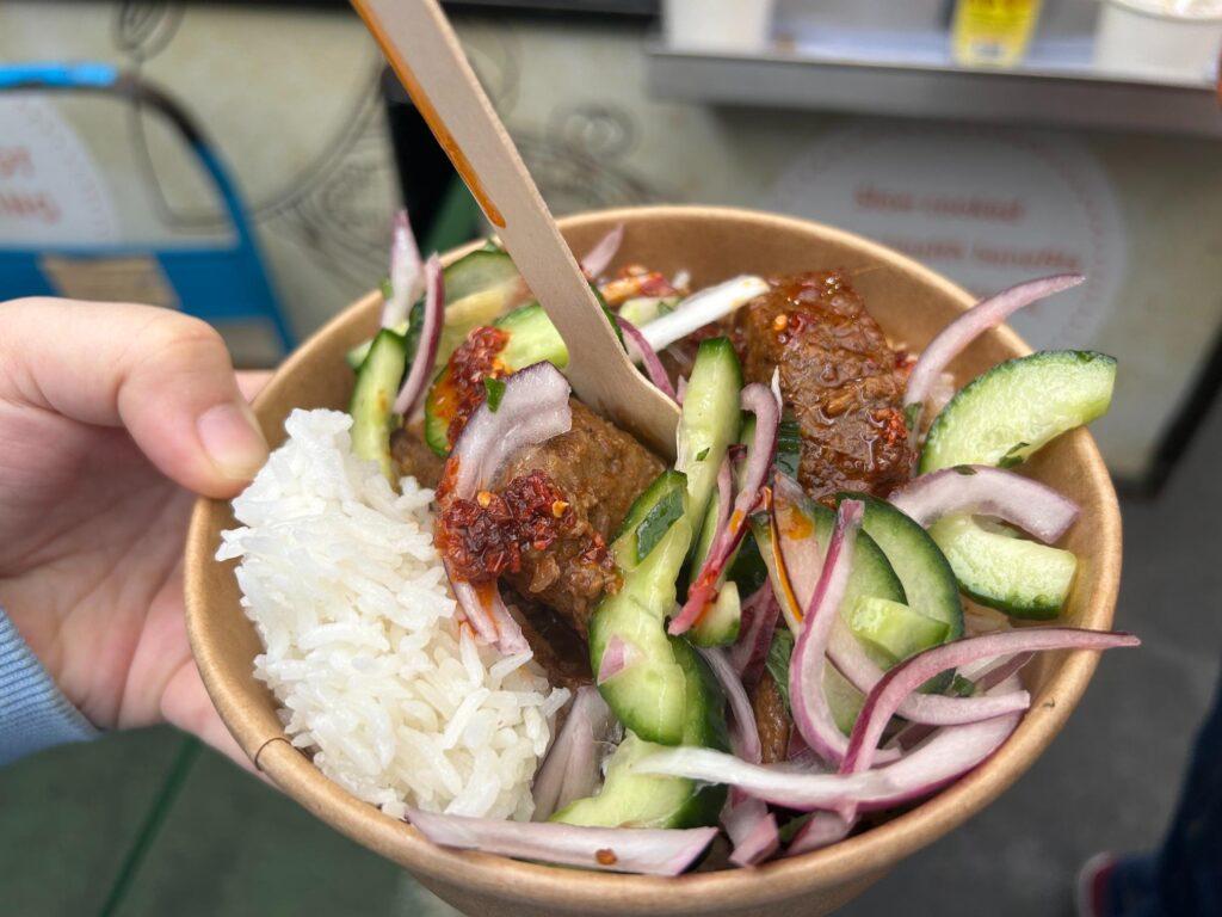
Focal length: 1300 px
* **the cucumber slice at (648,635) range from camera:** 20.3 centimeters.
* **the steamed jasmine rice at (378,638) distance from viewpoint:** 21.5 centimeters.
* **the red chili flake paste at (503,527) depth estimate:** 21.3 centimeters.
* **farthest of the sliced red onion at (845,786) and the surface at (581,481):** The surface at (581,481).
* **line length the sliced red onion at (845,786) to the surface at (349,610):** 8.6 centimeters.
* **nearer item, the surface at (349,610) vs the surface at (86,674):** The surface at (349,610).
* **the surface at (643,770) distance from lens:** 19.7 centimeters.
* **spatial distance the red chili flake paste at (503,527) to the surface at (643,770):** 4.5 centimeters.
